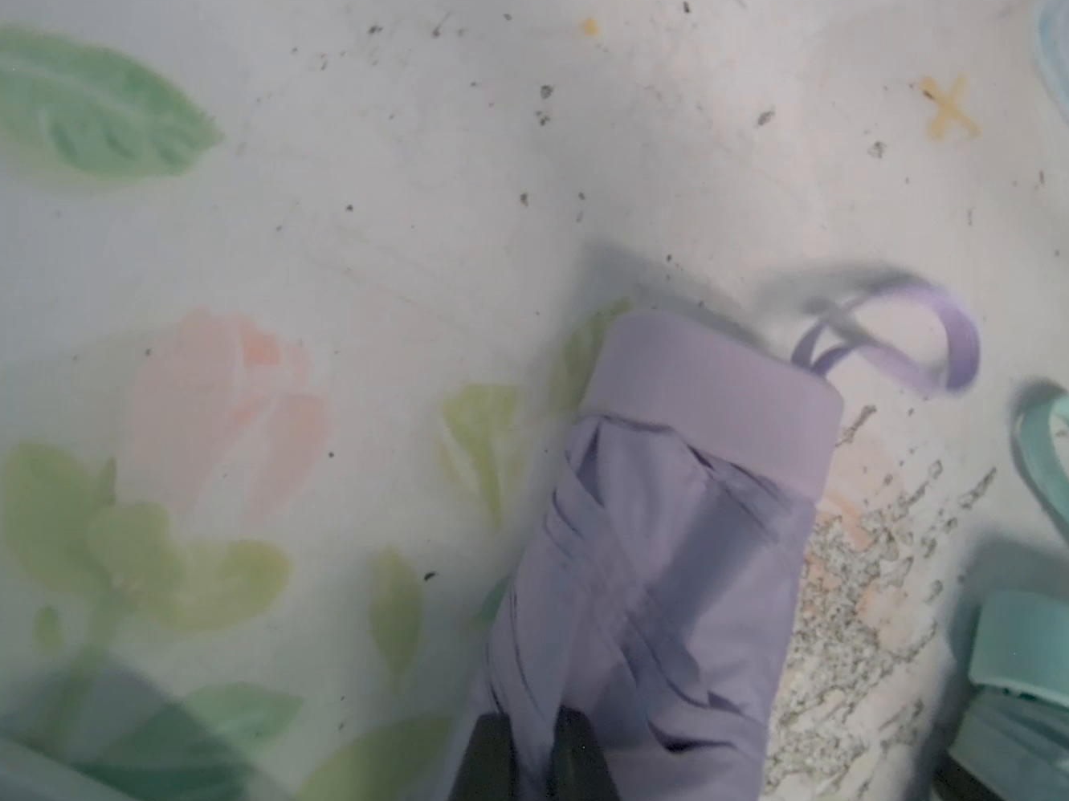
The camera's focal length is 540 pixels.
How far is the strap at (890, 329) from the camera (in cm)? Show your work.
Real span ≈ 2.6 cm
Edges: (883, 371), (900, 278)
Apparent span = √((900 - 883)² + (371 - 278)²) = 95 px
Distance = focal length · real span / apparent span = 540 · 2.6 / 95 = 14.8 cm
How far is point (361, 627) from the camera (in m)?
0.11
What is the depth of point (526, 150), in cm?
12.6
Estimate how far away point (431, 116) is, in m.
0.12
